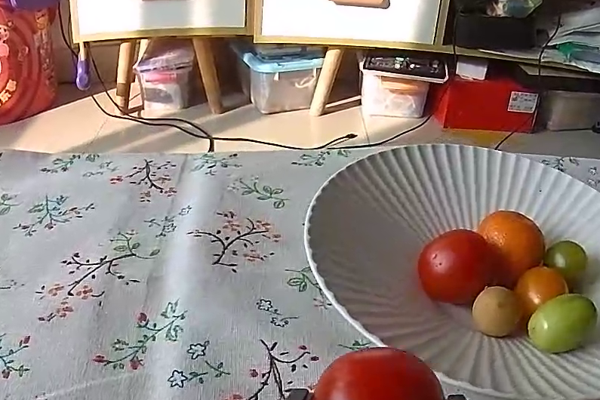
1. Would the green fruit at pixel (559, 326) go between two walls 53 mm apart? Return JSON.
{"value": true}
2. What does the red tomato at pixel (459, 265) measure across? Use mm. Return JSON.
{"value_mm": 40}
